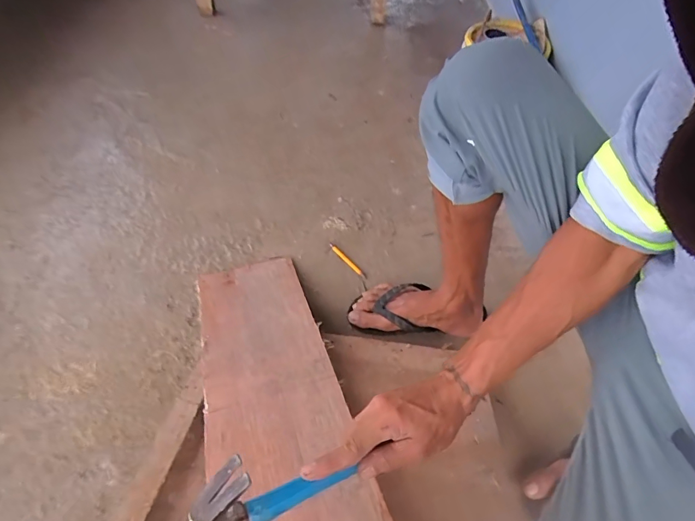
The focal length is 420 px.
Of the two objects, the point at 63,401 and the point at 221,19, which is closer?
the point at 63,401

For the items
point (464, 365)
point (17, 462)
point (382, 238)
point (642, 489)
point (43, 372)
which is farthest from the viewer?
point (382, 238)

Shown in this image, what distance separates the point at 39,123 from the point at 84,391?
2.258ft

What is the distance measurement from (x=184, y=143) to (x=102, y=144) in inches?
7.14

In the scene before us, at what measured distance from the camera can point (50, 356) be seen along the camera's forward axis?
0.70 m

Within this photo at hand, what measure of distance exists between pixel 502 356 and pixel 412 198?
606mm

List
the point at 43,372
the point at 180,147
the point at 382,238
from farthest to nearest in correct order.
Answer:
1. the point at 180,147
2. the point at 382,238
3. the point at 43,372

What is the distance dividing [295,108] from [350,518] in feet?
3.25

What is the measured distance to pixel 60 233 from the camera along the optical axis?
33.58 inches

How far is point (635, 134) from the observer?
1.093ft

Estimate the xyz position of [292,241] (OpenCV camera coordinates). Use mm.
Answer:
(-114, -39, 873)

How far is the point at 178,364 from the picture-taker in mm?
705

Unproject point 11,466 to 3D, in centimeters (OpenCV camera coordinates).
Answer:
(-48.2, 29.6, 60.6)

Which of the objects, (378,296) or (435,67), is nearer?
(378,296)

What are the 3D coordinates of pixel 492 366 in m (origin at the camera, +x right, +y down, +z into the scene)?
(0.138, 0.100, 0.400)

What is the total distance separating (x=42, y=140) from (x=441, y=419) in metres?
1.05

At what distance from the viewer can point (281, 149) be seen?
3.359ft

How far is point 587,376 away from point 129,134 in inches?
43.68

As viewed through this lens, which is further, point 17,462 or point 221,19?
point 221,19

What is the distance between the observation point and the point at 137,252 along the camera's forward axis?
2.704ft

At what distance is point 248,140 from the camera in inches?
40.83

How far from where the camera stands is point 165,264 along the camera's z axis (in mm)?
818

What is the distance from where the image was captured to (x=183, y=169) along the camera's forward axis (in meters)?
0.97
